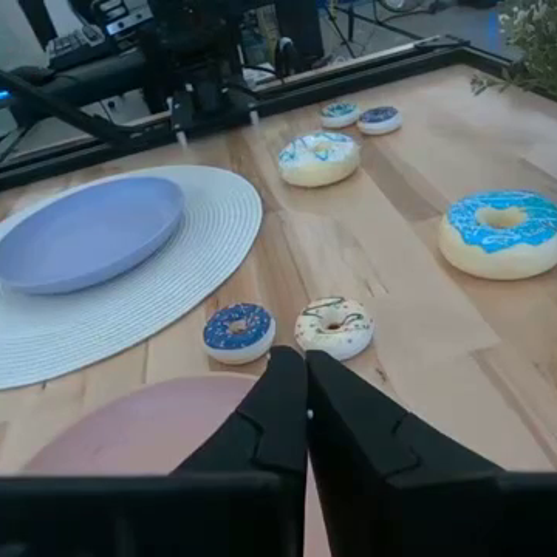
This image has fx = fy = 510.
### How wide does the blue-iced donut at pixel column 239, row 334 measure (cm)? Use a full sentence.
The estimated width of the blue-iced donut at pixel column 239, row 334 is 4.6 cm.

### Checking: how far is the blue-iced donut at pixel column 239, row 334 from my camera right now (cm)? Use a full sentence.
Looking through the camera, the blue-iced donut at pixel column 239, row 334 is about 32.4 cm away.

